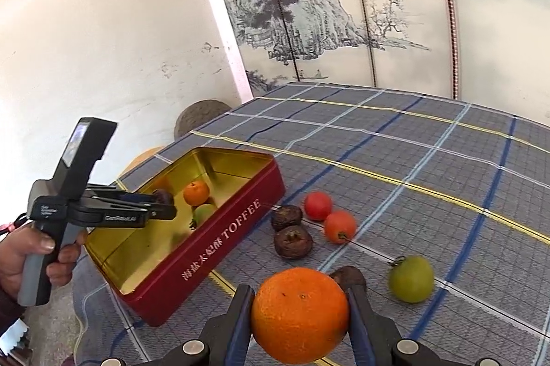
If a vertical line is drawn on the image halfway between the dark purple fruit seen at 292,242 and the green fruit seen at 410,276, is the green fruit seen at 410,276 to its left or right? right
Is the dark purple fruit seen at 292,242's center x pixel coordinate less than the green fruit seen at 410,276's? yes
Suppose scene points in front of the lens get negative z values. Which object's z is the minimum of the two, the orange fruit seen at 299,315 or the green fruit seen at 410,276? the green fruit
